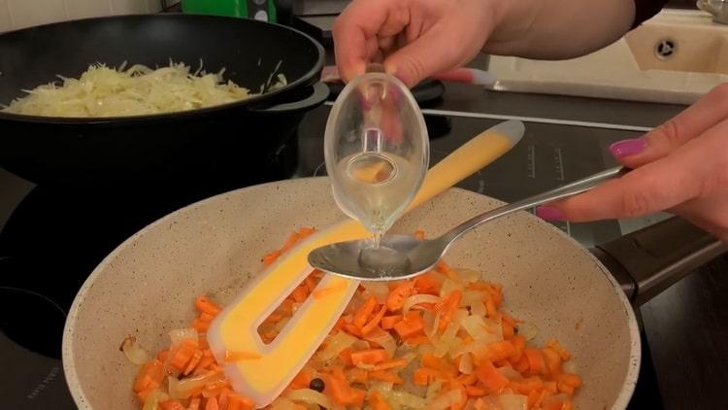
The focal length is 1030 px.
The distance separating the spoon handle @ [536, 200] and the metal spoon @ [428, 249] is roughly 2.3 in.
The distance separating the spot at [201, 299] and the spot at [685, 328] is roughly 9.9 in.
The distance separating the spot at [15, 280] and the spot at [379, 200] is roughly 7.8 in.
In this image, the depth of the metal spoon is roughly 19.9 in.
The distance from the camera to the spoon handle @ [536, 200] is 19.0 in.
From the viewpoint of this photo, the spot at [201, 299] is 20.8 in away.
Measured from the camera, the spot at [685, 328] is 21.2 in away.
